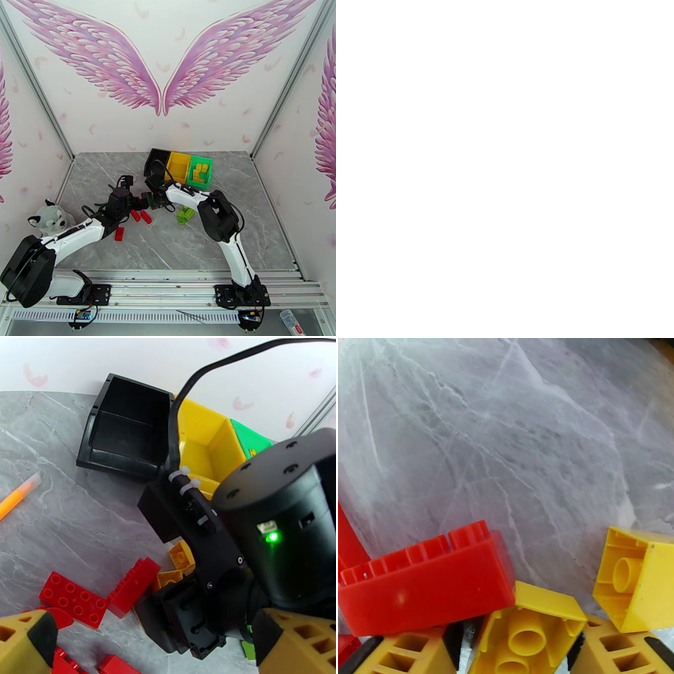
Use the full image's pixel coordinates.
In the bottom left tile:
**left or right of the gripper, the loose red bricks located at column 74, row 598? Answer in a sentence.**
To center on the loose red bricks located at column 74, row 598, the arm must translate left.

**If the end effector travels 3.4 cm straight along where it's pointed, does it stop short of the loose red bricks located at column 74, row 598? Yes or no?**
yes

